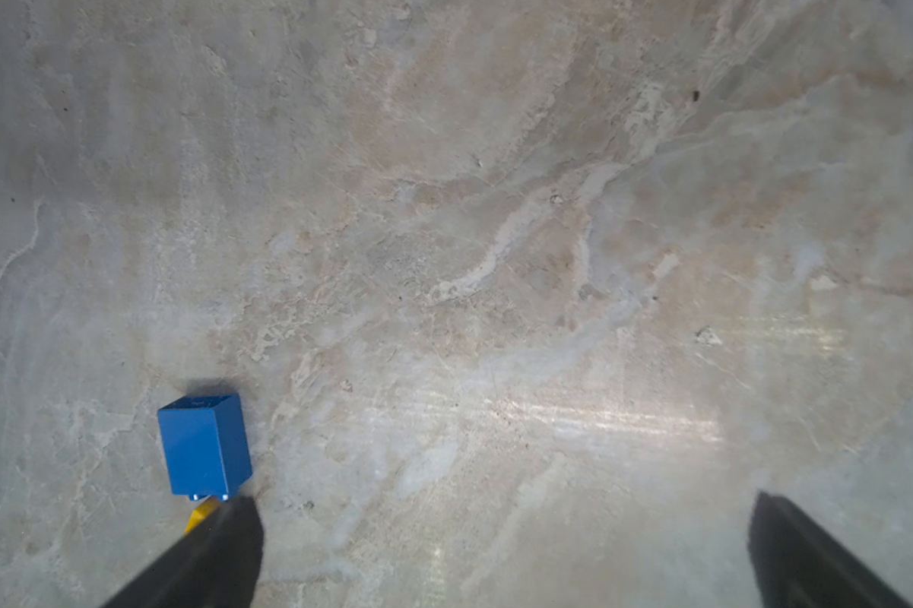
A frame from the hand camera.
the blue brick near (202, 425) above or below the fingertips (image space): Above.
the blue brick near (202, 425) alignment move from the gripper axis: Left 13.4 centimetres, then down 8.6 centimetres.
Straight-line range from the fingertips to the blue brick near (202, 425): 19.2 centimetres.
